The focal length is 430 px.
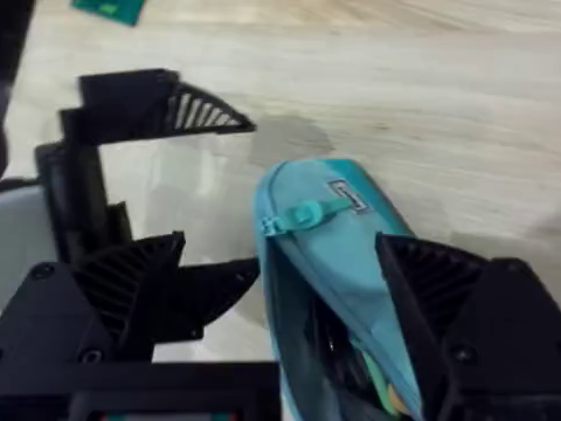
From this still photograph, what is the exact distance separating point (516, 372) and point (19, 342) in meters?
0.12

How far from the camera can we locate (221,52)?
1.477 feet

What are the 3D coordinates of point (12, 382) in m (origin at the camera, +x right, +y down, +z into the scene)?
(-0.063, 0.041, 0.100)

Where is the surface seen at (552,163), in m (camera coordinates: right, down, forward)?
(0.177, -0.031, 0.281)

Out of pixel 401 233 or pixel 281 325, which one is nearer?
pixel 281 325

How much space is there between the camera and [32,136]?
2.087ft

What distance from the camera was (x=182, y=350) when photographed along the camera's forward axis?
1.410 ft

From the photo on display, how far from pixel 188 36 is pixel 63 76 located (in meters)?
0.25

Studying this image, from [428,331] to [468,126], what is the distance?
23.0 cm

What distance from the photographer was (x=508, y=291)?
129 mm

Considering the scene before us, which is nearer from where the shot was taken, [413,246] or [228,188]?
[413,246]

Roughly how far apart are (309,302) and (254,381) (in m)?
0.20

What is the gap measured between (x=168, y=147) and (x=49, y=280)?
0.36m

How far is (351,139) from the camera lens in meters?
0.36

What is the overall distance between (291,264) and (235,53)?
0.841ft

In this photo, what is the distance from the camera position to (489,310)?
0.12 metres

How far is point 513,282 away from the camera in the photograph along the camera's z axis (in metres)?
0.13

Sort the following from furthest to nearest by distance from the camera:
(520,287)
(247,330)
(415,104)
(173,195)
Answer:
(173,195) > (247,330) > (415,104) > (520,287)

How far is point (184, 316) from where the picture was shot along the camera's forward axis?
0.29 meters

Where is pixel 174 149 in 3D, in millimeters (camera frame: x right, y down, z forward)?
(-117, -68, 469)

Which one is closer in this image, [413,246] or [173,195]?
[413,246]

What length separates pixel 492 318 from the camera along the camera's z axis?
0.391ft

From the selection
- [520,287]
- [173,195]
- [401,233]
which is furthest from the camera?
[173,195]
